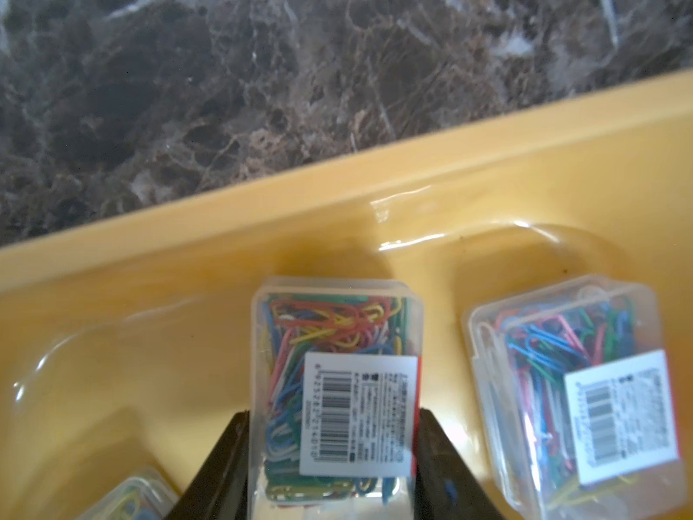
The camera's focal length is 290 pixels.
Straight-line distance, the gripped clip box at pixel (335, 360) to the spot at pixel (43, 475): 117 mm.
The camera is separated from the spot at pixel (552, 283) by 111 mm.
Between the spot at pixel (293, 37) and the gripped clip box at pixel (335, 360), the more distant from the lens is the spot at pixel (293, 37).
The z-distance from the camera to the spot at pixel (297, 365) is 78 mm.
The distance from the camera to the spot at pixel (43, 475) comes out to 98 mm.
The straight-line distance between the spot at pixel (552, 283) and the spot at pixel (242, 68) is 133 mm.
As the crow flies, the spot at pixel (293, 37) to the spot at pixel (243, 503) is 141 mm.
